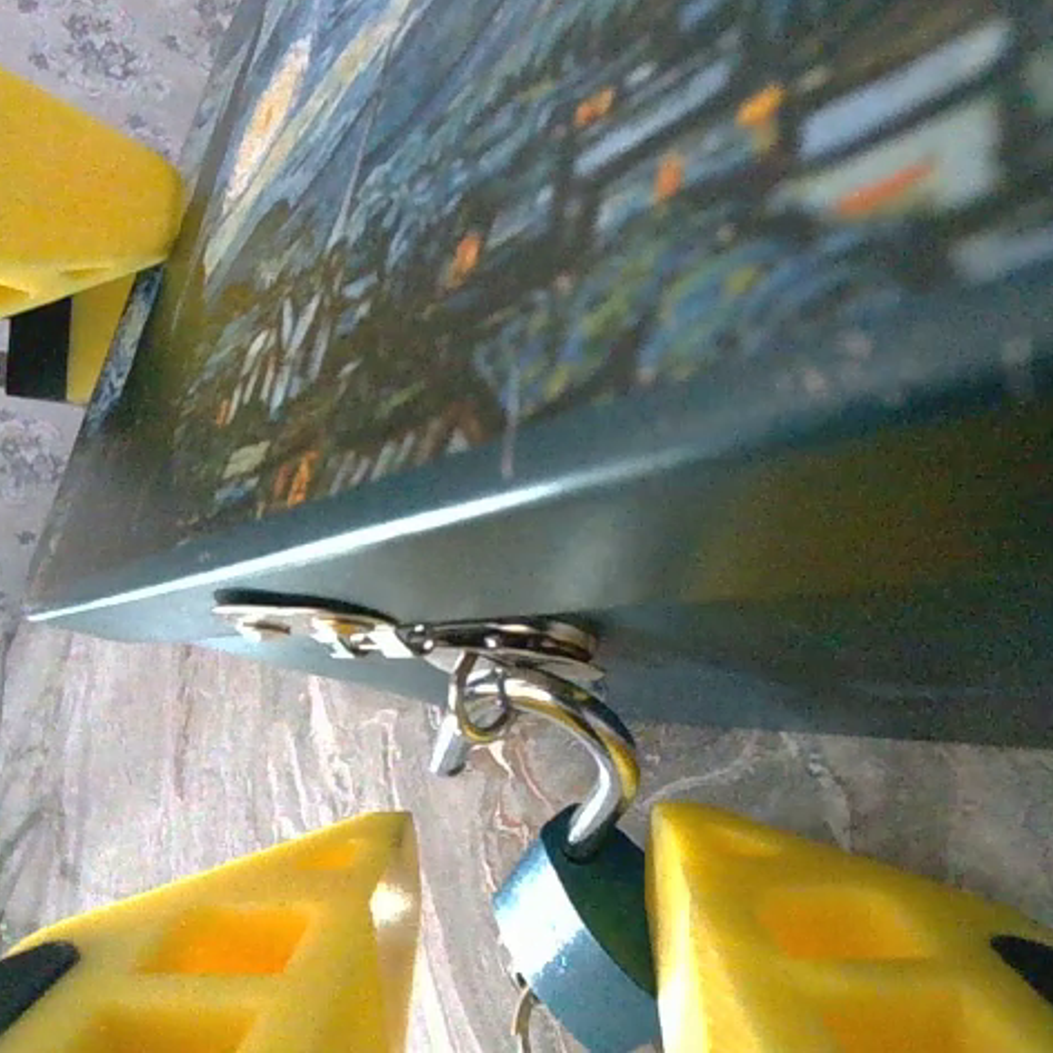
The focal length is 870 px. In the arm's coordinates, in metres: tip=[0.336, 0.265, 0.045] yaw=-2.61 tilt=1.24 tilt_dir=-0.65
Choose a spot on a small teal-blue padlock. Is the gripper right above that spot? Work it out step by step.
Small teal-blue padlock: pixel (576, 942)
Going straight down, the gripper lands at: (544, 851)
Error right in the picture ≈ 0.002 m
Error up in the picture ≈ -0.010 m
Picture right, in the arm's axes = (cos(yaw), sin(yaw)) = (cos(-2.61), sin(-2.61)) = (-0.862, -0.507)
Picture up, in the arm's axes = (-sin(yaw), cos(yaw)) = (0.507, -0.862)
Move = error right * picture right + error up * picture up = 0.002 * (-0.862, -0.507) + (-0.010) * (0.507, -0.862) = (-0.007, 0.008) m
Target = tip + move = (0.336, 0.265) + (-0.007, 0.008) = (0.329, 0.273) m
Distance to move = sqrt((-0.007)^2 + 0.008^2) = 0.011 m
Lined up (within 0.02 m)? 0.011 < 0.02, so yes
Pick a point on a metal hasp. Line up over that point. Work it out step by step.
Metal hasp: pixel (409, 634)
Going straight down, the gripper lands at: (544, 851)
Error right in the picture ≈ 0.018 m, ignoring height (the point only appears left of the landing spot because of the viewpoint)
Error up in the picture ≈ 0.008 m
Picture right, in the arm's axes = (cos(yaw), sin(yaw)) = (cos(-2.61), sin(-2.61)) = (-0.862, -0.507)
Picture up, in the arm's axes = (-sin(yaw), cos(yaw)) = (0.507, -0.862)
Move = error right * picture right + error up * picture up = 0.018 * (-0.862, -0.507) + 0.008 * (0.507, -0.862) = (-0.011, -0.016) m
Target = tip + move = (0.336, 0.265) + (-0.011, -0.016) = (0.325, 0.249) m
Distance to move = sqrt((-0.011)^2 + (-0.016)^2) = 0.019 m
Lined up before the move (within 0.02 m)? 0.019 < 0.02, so yes
